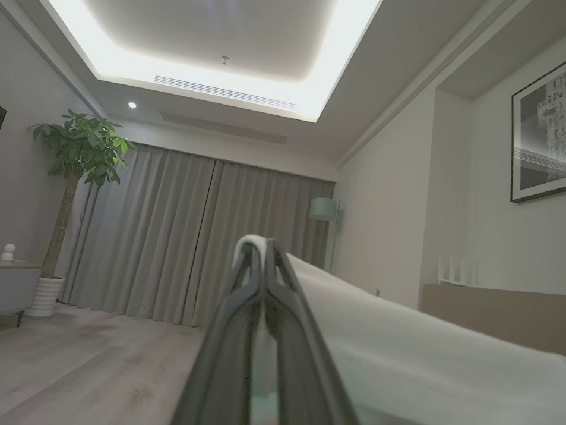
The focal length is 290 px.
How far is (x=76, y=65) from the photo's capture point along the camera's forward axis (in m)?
2.58

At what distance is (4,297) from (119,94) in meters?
2.24

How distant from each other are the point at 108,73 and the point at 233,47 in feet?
4.29

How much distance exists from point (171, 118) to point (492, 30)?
298.6cm

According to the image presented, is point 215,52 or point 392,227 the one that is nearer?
point 392,227

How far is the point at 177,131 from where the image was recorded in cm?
353.4

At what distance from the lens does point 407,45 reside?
2.04 m

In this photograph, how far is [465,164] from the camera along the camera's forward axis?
1.91 metres

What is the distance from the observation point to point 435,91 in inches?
78.46

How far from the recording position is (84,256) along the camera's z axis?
310.3 cm

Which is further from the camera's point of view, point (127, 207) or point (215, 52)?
point (127, 207)

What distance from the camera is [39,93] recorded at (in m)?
2.31

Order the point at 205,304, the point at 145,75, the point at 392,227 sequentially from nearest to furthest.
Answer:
the point at 392,227
the point at 145,75
the point at 205,304

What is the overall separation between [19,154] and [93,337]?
1612 mm

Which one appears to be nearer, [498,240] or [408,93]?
[498,240]

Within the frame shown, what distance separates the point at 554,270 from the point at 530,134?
69.5 centimetres

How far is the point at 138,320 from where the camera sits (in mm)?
2930

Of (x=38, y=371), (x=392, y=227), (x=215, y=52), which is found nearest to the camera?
(x=38, y=371)

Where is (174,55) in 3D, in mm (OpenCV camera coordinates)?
(-963, -1395, 2546)

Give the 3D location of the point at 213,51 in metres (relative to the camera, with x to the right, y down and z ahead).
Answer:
(-0.586, -1.360, 2.452)

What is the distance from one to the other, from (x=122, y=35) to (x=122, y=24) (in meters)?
0.14

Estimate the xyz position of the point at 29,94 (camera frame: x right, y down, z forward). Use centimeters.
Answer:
(-207.2, -97.7, 219.9)

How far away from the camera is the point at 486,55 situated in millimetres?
1695
